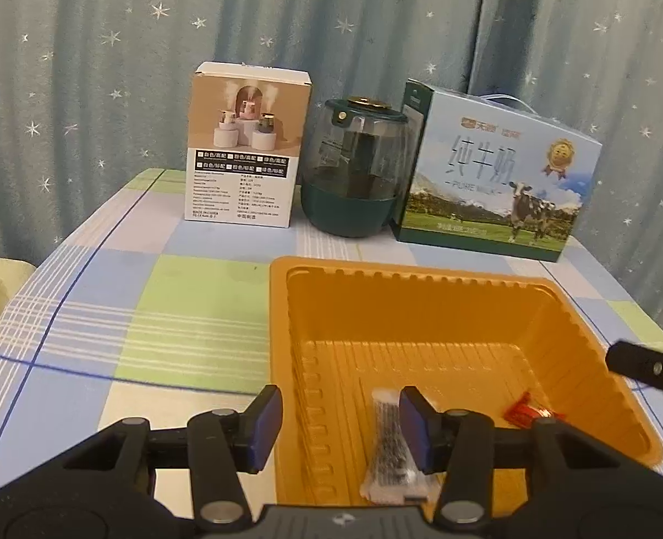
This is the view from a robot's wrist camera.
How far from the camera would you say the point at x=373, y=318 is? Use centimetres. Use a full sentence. The distance between the lens and the point at x=373, y=318 is 34.5 cm.
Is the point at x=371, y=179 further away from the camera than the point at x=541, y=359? Yes
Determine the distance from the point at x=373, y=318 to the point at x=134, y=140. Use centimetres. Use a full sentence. The direct distance between the point at x=373, y=318 and the point at x=134, y=140 works out to 57.7 cm.
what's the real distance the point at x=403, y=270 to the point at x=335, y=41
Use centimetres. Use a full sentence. As the crow flies, the point at x=403, y=270 to the point at x=335, y=41 is 51.2 cm.
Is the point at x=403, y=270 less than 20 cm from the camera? No
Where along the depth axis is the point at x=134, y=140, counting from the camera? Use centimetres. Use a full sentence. The picture puts the point at x=134, y=140 at a depth of 66.1 cm.
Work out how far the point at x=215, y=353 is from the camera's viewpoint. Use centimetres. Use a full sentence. Along the camera's viewing axis, the point at x=215, y=353 is 31.6 cm out.
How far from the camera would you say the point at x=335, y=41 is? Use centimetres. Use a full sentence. The distance from the camera to the point at x=335, y=41 comes out to 64.6 cm.
